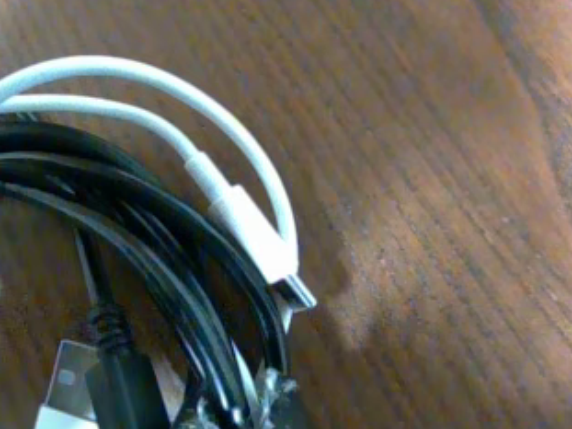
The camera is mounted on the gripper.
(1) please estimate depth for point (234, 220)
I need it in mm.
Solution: It's about 104 mm away.
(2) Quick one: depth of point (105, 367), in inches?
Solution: Looks like 3.9 in.
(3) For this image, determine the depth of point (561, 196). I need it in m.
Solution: About 0.107 m.
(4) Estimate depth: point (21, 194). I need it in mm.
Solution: Looks like 109 mm.
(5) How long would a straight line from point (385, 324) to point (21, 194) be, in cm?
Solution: Roughly 7.1 cm in a straight line.
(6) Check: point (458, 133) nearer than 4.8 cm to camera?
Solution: No
